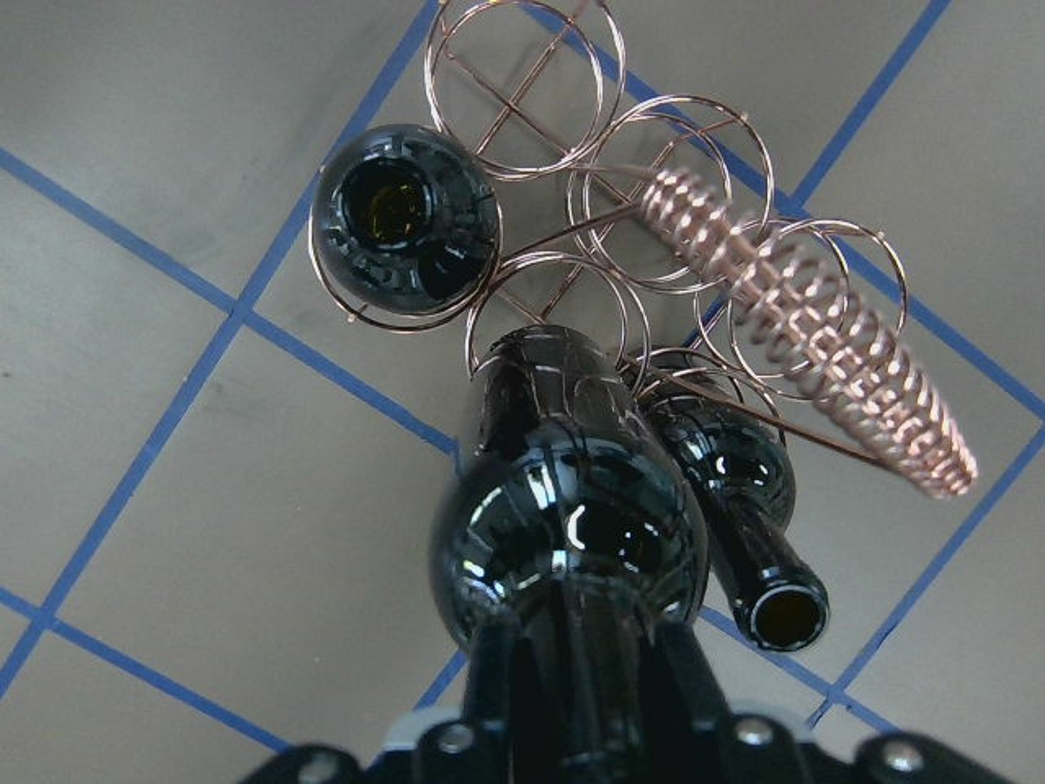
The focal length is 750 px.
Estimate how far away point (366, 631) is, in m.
0.50
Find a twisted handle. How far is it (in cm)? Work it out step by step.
Location: (815, 327)
Edge pixels: (777, 363), (856, 290)
Size in the image = √((856 − 777)² + (363 − 290)²) = 108 px
True size ≈ 2.0 cm
Distance = focal length × true size / size in the image = 750 × 2.0 / 108 = 13.9 cm
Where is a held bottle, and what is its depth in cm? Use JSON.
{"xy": [564, 523], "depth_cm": 16.9}
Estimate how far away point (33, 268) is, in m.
0.44
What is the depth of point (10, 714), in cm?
49.5
